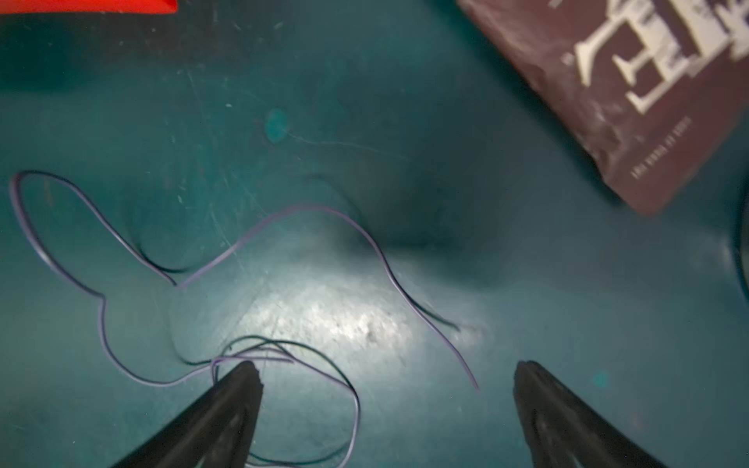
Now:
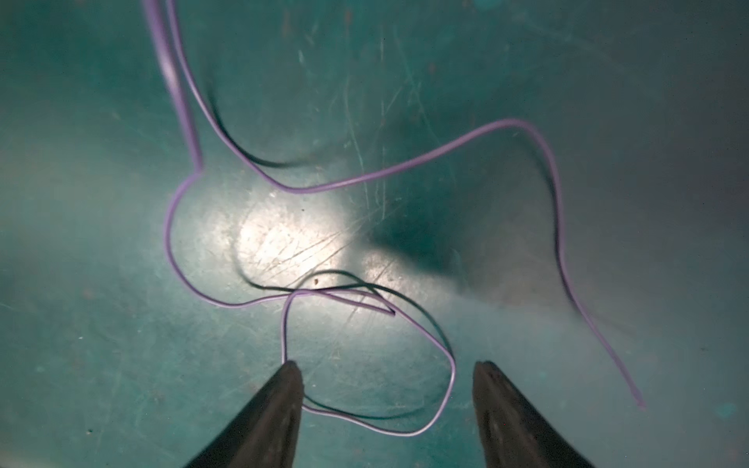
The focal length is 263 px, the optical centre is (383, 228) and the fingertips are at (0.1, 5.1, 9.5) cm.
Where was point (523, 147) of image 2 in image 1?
[333, 216]
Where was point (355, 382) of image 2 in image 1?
[285, 430]
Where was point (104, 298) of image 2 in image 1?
[86, 403]
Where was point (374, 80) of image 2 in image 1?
[227, 200]
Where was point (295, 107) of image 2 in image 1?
[185, 230]
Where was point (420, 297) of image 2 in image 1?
[309, 341]
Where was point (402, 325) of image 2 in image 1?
[302, 369]
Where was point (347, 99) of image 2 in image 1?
[214, 216]
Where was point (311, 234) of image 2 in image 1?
[217, 313]
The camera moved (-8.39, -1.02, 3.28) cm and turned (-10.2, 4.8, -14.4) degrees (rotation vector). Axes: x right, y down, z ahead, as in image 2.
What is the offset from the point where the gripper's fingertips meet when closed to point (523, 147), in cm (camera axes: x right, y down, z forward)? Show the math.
Same point in image 1: (333, 216)
Lens distortion: small
With the camera's turn undone = (333, 216) rotated by (10.2, -4.8, 14.4) degrees = (319, 152)
Disparity in x = 319 - 523 = -204 px
Pixels from centre = 319 - 383 = -64 px
Depth = (focal length × move right - pixels from centre × move ahead) / disparity = (263 × (-8.39) - (-64) × 3.28) / (-204) = (-2206.57 - (-209.92)) / (-204) = -1996.65 / (-204) = 9.8 cm
Right of the camera ≈ 5.2 cm
Down from the camera ≈ -2.8 cm
From the fingertips = (right, down, depth) - fingertips = (5.2, -2.8, 9.8) - (0.1, 5.1, 9.5) = (5.1, -7.9, 0.3) cm
Would closing now pinch that exact spot? no
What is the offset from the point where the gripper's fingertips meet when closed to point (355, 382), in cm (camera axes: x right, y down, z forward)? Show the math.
Same point in image 1: (285, 430)
Lens distortion: small
With the camera's turn undone = (285, 430) rotated by (10.2, -4.8, 14.4) degrees = (232, 341)
Disparity in x = 232 - 355 = -123 px
Pixels from centre = 232 - 383 = -151 px
Depth = (focal length × move right - pixels from centre × move ahead) / disparity = (263 × (-8.39) - (-151) × 3.28) / (-123) = (-2206.57 - (-495.28)) / (-123) = -1711.29 / (-123) = 13.9 cm
Right of the camera ≈ -1.5 cm
Down from the camera ≈ 7.6 cm
From the fingertips = (right, down, depth) - fingertips = (-1.5, 7.6, 13.9) - (0.1, 5.1, 9.5) = (-1.6, 2.5, 4.4) cm
Would closing now pinch that exact spot? no
